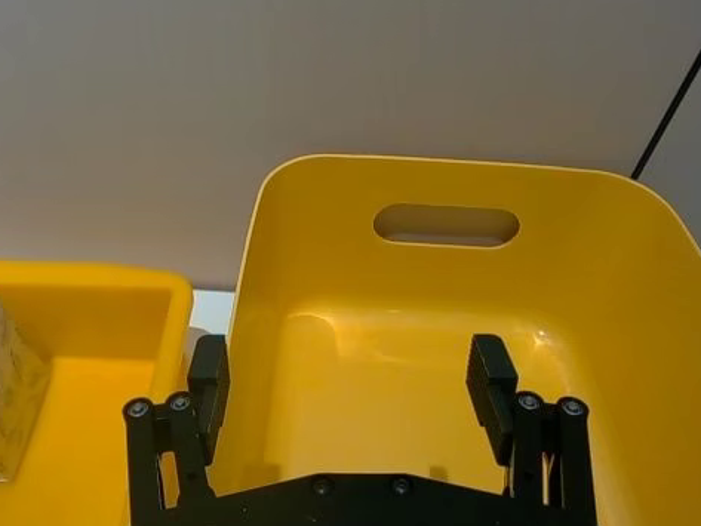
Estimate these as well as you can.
Of the two, the spot at (39, 52) and the spot at (363, 362), the farther is the spot at (363, 362).
The distance of the spot at (365, 251) from the spot at (485, 159) is about 86 mm.
Of the spot at (485, 159) and the spot at (297, 70), the camera is closer to the spot at (297, 70).
Checking the spot at (283, 94) against the spot at (369, 252), the farther from the camera turns out to be the spot at (369, 252).
The distance of the spot at (283, 94) from the spot at (363, 362) is about 167 mm.
Along the camera's viewing axis, the spot at (365, 251) is 341 mm out.
